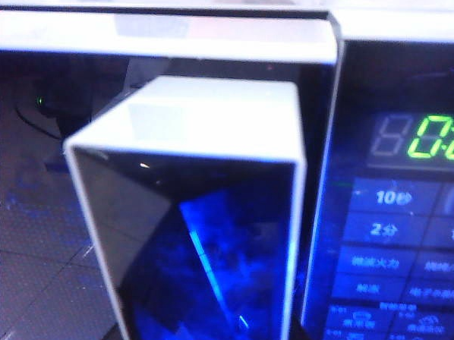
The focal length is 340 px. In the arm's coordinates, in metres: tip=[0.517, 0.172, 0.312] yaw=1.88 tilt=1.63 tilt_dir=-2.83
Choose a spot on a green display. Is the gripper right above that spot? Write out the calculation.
Green display: at (446, 139)
Where the gripper would land: (213, 301)
Error right in the image ≈ 0.070 m
Error up in the image ≈ 0.030 m
Image right, in the arm's axes = (cos(yaw), sin(yaw)) = (cos(1.88), sin(1.88)) = (-0.304, 0.953)
Image up, in the arm's axes = (-sin(yaw), cos(yaw)) = (-0.953, -0.304)
Move = error right × image right + error up × image up = 0.070 × (-0.304, 0.953) + 0.030 × (-0.953, -0.304) = (-0.050, 0.058) m
New position = tip + move = (0.517, 0.172) + (-0.050, 0.058) = (0.467, 0.230) m
Distance to move = √((-0.050)² + 0.058²) = 0.077 m
Lined up (within 0.02 m)? 0.077 ≥ 0.02, so no
